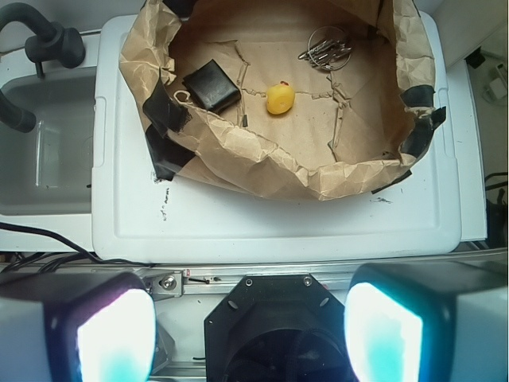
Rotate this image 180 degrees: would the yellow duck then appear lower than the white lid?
yes
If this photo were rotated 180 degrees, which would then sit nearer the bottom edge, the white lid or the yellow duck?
the yellow duck
